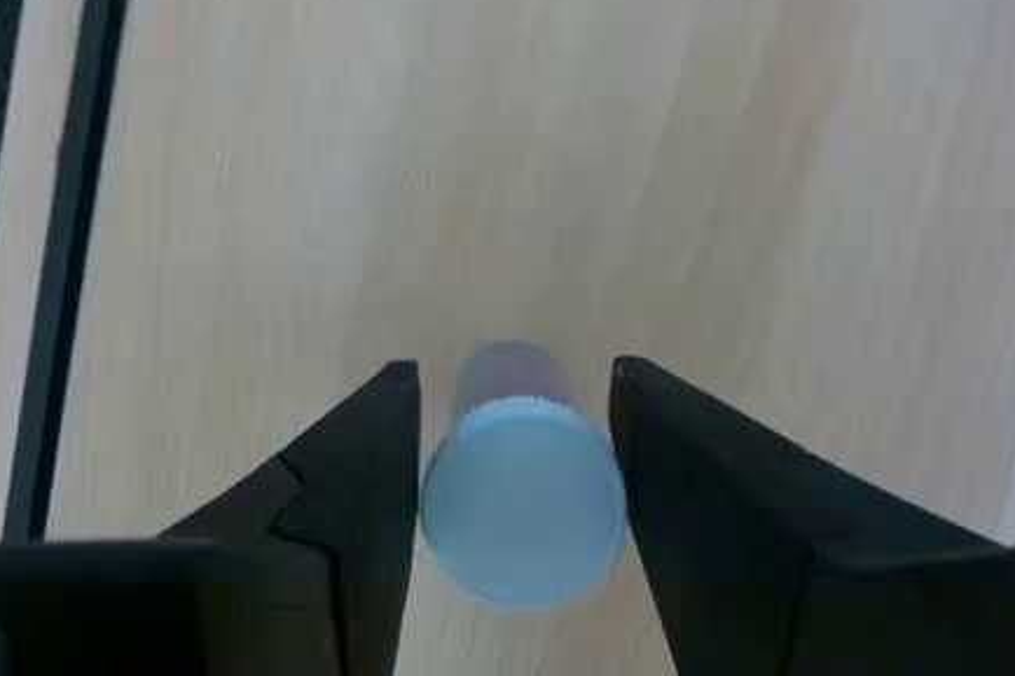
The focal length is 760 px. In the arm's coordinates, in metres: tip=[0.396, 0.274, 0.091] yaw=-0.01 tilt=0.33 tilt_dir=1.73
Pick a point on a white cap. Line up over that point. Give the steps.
White cap: pixel (522, 492)
Spot straight below the gripper: (515, 394)
Offset right in the image ≈ 0.000 m
Offset up in the image ≈ -0.009 m
Image right, in the arm's axes = (cos(yaw), sin(yaw)) = (cos(-0.01), sin(-0.01)) = (1.000, -0.010)
Image up, in the arm's axes = (-sin(yaw), cos(yaw)) = (0.010, 1.000)
Move = offset right × image right + offset up × image up = 0.000 × (1.000, -0.010) + (-0.009) × (0.010, 1.000) = (0.000, -0.009) m
New position = tip + move = (0.396, 0.274) + (0.000, -0.009) = (0.396, 0.265) m
Length of the move = √(0.000² + (-0.009)²) = 0.009 m
Lined up to begin with (within 0.02 m)? 0.009 < 0.02, so yes
